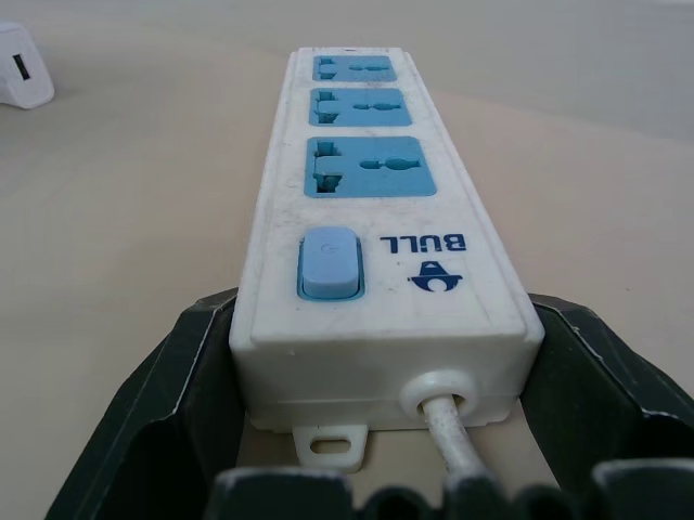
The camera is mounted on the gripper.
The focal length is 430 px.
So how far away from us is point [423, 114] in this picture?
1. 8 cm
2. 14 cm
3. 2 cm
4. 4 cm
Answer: 2
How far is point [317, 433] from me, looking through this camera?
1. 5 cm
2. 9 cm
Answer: 2
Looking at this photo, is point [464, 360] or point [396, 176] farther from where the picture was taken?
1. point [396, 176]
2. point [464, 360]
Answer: 1
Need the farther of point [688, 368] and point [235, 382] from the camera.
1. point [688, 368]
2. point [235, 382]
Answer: 1
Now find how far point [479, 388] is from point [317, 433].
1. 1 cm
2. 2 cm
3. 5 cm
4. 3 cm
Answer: 4
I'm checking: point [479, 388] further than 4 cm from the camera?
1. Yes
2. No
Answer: 1
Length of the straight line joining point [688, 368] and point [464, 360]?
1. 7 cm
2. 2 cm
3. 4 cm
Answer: 1
